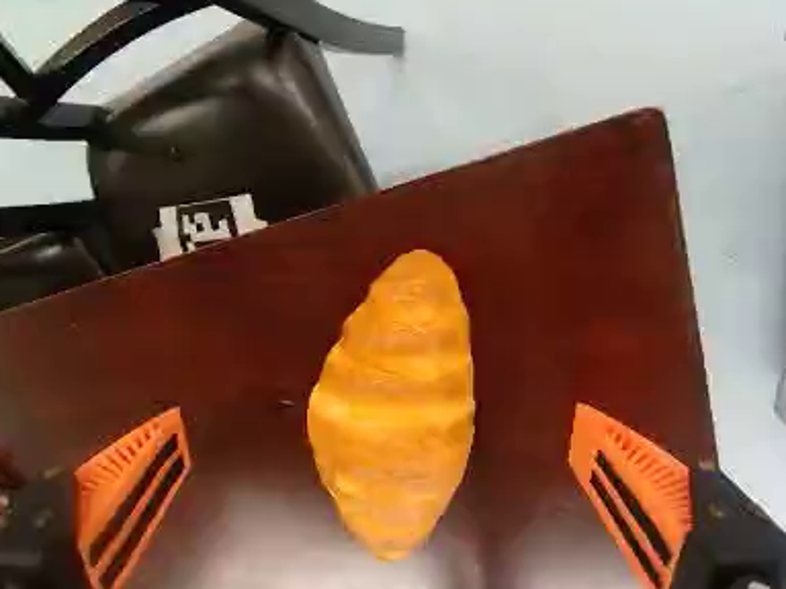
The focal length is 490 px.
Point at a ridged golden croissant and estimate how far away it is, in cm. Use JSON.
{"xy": [398, 354], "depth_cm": 17.2}
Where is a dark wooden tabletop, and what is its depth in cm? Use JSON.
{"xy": [586, 244], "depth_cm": 17.0}
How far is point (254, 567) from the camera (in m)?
0.296
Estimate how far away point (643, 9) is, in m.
0.683
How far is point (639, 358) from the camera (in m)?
0.177
